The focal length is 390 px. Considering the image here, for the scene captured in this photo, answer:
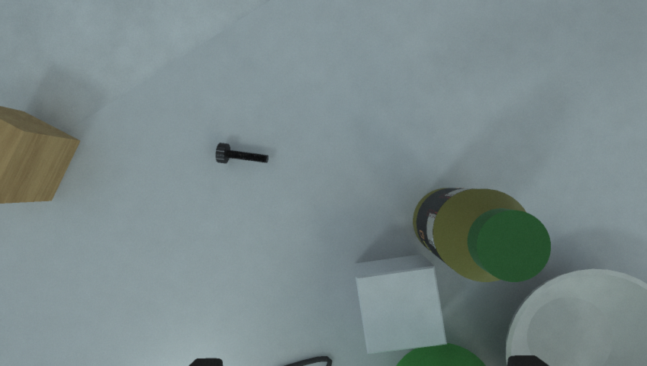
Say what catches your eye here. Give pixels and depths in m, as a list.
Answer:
- block (400,303): 0.233 m
- bottle (482,234): 0.161 m
- bolt (228,153): 0.273 m
- bowl (583,321): 0.261 m

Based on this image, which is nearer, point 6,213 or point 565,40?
point 565,40

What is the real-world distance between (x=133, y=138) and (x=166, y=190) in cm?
4.6

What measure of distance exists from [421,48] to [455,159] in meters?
0.083

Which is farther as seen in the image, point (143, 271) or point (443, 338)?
point (143, 271)

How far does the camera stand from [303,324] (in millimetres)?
279

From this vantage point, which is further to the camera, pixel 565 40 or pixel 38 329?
pixel 38 329

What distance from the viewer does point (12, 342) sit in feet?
0.964

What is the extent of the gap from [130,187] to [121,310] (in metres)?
0.092

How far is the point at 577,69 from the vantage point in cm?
26.7

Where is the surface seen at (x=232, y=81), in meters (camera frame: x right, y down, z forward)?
(-0.067, -0.074, 0.283)

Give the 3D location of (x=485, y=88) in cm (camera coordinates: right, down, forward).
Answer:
(11.4, -6.7, 27.1)

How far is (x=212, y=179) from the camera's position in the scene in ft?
0.931

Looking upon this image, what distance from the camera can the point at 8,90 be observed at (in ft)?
0.974

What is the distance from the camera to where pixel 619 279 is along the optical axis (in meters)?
0.236

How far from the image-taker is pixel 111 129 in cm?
28.9

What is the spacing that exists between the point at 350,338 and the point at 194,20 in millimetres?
259

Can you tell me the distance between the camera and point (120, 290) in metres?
0.288
